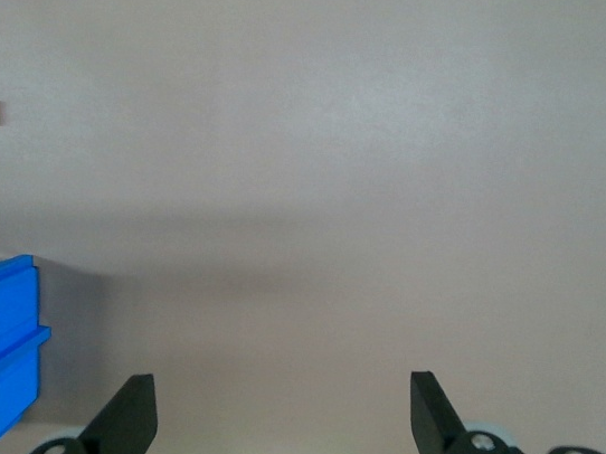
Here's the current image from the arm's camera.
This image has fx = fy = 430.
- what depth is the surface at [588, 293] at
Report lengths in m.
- 0.661 metres.
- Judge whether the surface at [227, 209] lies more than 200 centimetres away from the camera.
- No.
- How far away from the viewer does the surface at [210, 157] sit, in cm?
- 64.4 centimetres.
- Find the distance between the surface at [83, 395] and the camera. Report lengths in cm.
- 72.0 centimetres.
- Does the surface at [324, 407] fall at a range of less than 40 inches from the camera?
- Yes.
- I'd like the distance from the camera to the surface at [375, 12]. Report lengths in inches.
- 23.7 inches.
